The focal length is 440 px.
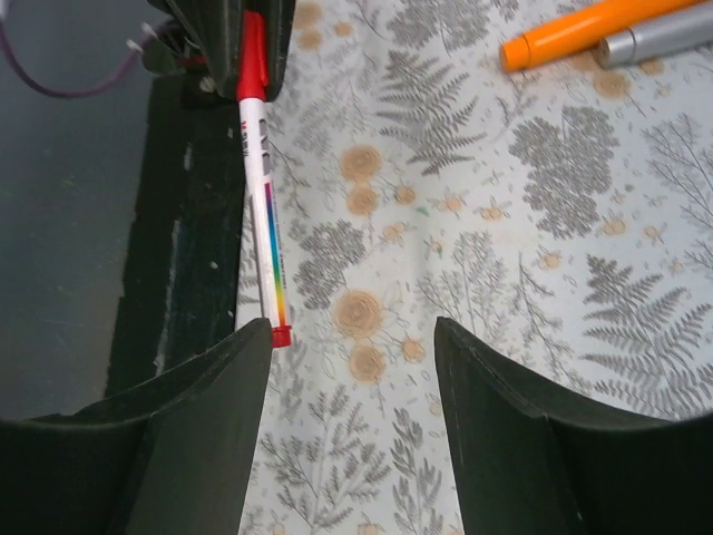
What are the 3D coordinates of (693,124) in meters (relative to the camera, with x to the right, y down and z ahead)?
(0.285, -0.125, 0.366)

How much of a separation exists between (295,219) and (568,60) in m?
0.30

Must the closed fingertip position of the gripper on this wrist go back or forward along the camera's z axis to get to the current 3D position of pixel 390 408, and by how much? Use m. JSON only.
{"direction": "forward", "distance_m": 0.188}

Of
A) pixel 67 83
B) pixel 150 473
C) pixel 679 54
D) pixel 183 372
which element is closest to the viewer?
pixel 150 473

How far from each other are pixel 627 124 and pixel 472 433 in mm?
384

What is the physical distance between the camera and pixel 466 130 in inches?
15.98

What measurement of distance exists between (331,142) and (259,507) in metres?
0.33

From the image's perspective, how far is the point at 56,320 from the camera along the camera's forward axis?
42.6 centimetres

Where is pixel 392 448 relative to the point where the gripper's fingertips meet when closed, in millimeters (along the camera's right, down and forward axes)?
(28, 113, 179)

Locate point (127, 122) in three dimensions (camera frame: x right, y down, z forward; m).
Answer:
(-0.262, -0.172, 0.496)

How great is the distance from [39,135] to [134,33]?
6.74 inches

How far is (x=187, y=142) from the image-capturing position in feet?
1.53

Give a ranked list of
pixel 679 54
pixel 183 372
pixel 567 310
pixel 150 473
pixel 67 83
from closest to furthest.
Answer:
pixel 150 473
pixel 183 372
pixel 567 310
pixel 679 54
pixel 67 83

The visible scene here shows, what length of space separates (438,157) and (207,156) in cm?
23.8

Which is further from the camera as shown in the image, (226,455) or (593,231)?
(593,231)

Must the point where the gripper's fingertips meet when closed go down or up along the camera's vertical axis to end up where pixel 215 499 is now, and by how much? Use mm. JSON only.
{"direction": "down", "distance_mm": 30}

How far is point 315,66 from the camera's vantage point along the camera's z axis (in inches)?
18.41

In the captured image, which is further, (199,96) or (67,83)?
(67,83)

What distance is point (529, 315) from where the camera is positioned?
13.41 inches

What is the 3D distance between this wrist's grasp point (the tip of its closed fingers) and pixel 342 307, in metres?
0.22

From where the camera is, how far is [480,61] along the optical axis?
1.406ft

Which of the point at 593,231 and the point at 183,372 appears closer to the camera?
the point at 183,372

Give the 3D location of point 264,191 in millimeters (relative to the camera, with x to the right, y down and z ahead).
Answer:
(-36, -31, 169)

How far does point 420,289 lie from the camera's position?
364mm

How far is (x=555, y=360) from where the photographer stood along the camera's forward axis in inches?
12.85

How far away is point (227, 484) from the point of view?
10.1 cm

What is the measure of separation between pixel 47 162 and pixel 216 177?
22.5 cm
